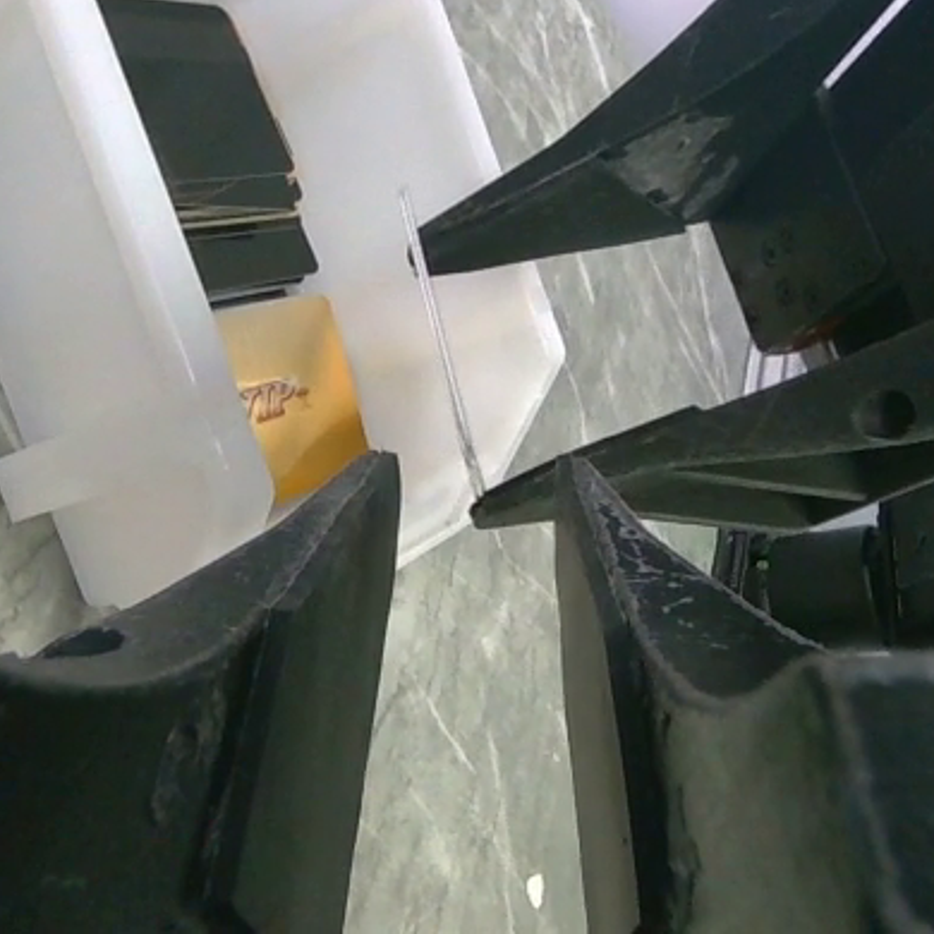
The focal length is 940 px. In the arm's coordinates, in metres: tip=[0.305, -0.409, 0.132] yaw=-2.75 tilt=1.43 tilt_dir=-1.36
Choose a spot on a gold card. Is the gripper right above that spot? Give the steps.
Gold card: at (283, 346)
Spot straight below the gripper: (107, 594)
Gap right in the picture ≈ 0.031 m
Gap up in the picture ≈ 0.075 m
Picture right, in the arm's axes = (cos(yaw), sin(yaw)) = (cos(-2.75), sin(-2.75)) = (-0.924, -0.382)
Picture up, in the arm's axes = (-sin(yaw), cos(yaw)) = (0.382, -0.924)
Move = gap right * picture right + gap up * picture up = 0.031 * (-0.924, -0.382) + 0.075 * (0.382, -0.924) = (0.000, -0.081) m
Target = tip + move = (0.305, -0.409) + (0.000, -0.081) = (0.305, -0.490) m
Length of the move = sqrt(0.000^2 + (-0.081)^2) = 0.081 m
Lined up (within 0.02 m)? 0.081 >= 0.02, so no
